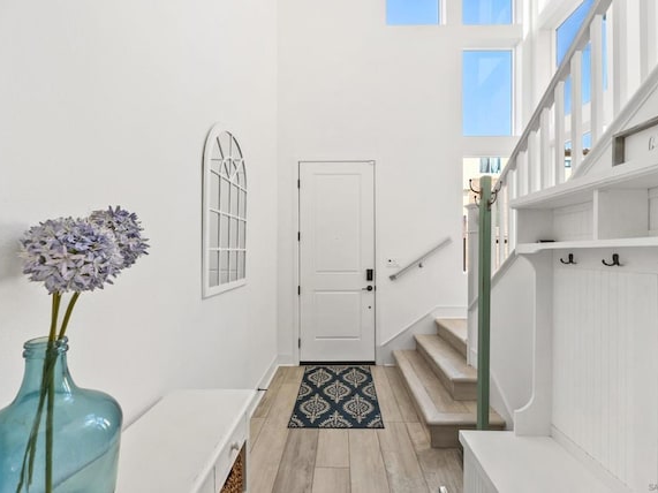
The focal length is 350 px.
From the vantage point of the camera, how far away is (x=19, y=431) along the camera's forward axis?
600 millimetres

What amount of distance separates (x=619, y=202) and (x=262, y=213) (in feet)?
9.13

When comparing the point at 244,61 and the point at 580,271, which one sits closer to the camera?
the point at 580,271

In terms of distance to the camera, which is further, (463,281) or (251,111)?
(463,281)

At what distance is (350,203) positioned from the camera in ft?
13.0

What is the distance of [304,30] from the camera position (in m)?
3.97

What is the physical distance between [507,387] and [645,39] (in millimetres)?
1888

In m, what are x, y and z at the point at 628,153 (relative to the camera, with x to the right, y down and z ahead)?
(1.18, -0.37, 1.33)

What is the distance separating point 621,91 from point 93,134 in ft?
6.40

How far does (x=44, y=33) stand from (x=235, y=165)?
159 cm

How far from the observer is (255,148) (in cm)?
311

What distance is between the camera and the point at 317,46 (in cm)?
398

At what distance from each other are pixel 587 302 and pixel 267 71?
3.42 metres

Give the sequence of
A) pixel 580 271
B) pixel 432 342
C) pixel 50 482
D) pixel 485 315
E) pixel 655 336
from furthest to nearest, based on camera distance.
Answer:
1. pixel 432 342
2. pixel 485 315
3. pixel 580 271
4. pixel 655 336
5. pixel 50 482

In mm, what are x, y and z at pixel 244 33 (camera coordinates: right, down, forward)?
(-653, -1661, 2756)

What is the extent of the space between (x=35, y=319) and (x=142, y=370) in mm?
527

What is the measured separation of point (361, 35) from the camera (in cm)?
396

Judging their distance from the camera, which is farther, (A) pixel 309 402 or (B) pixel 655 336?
(A) pixel 309 402

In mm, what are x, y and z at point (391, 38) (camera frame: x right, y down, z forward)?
(709, -2360, 3933)

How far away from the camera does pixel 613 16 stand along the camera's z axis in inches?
55.7

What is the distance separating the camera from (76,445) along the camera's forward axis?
25.7 inches

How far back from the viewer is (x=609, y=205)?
1.07m

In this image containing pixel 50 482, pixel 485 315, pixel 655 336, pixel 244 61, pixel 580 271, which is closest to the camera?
pixel 50 482
